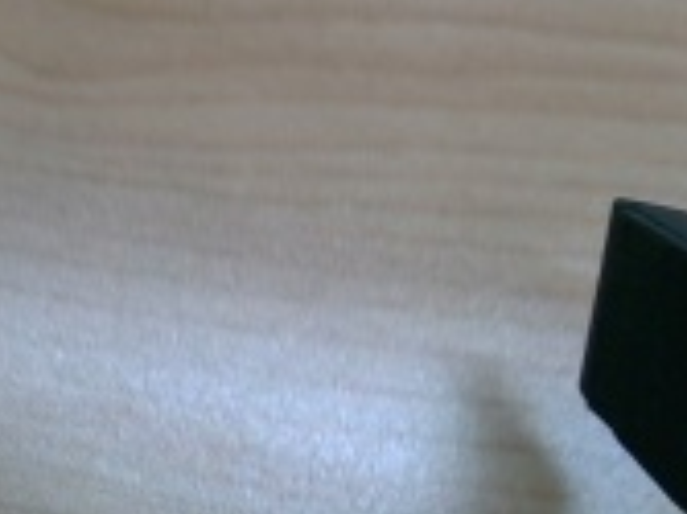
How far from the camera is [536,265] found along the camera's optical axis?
14.4cm

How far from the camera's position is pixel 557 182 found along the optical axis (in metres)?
0.152

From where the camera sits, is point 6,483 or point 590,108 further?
point 590,108

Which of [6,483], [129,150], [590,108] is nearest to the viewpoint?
[6,483]

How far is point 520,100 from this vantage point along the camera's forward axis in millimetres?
159

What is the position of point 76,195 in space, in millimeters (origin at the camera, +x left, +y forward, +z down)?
(41, 135, -9)

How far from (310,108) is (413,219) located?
2.5cm

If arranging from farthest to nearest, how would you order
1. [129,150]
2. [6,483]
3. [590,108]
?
1. [590,108]
2. [129,150]
3. [6,483]

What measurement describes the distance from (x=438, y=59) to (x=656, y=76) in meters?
0.037

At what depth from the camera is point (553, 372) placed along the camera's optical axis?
13.6 cm

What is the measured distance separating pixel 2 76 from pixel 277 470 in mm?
79

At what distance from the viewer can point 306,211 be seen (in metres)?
0.141

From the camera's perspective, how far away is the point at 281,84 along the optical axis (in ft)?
0.497

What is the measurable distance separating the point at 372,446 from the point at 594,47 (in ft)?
0.277

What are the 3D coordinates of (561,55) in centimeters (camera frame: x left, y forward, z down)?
(-3.7, 16.5, -3.5)

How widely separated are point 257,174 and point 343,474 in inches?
1.88

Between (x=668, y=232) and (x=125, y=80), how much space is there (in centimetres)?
8.9

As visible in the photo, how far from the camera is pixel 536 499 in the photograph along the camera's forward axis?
0.127 metres

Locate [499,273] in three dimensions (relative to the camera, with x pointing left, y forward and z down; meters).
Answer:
(-0.022, 0.142, 0.002)

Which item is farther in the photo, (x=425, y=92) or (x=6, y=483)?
(x=425, y=92)

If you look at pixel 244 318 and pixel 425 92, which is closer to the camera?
pixel 244 318

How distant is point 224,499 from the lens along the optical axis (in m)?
0.118

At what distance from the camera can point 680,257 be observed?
0.092 m
